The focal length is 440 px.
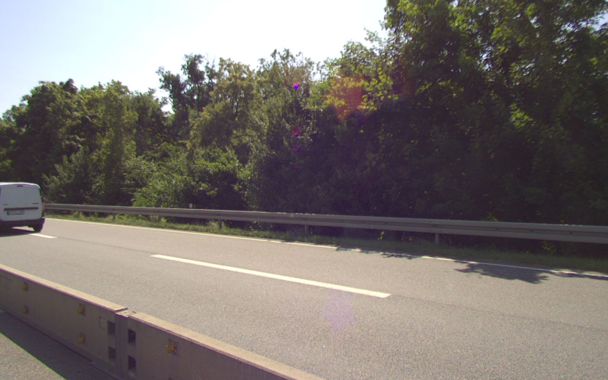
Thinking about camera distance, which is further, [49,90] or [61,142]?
[49,90]

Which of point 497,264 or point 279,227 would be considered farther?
point 279,227

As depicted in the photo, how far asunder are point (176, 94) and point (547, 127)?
3343 cm

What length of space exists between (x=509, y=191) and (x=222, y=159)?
12788 mm

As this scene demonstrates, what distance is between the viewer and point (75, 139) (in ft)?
124

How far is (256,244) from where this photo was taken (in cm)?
1209

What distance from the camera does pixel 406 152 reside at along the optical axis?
40.8ft

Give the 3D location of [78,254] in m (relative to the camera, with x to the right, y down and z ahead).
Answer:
(-5.25, 1.47, 10.04)

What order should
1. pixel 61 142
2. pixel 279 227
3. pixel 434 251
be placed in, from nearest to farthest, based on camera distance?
1. pixel 434 251
2. pixel 279 227
3. pixel 61 142

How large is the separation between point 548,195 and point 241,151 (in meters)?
16.6

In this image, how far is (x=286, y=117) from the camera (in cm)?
1674

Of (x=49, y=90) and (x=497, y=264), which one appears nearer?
(x=497, y=264)

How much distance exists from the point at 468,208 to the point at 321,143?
5661 mm

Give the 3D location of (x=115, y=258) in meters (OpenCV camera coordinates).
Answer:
(-4.24, 1.50, 9.70)

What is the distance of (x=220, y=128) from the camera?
24298 millimetres

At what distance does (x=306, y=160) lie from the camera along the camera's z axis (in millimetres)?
14753

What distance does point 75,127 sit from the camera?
126 ft

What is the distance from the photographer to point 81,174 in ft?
101

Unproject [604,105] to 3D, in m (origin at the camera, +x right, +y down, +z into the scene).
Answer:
(7.42, -2.02, 10.97)

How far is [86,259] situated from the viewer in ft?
31.9

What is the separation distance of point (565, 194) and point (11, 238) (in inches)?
615

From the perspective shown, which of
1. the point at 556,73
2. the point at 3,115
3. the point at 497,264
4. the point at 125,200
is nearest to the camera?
the point at 497,264

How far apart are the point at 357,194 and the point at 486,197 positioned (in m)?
3.51
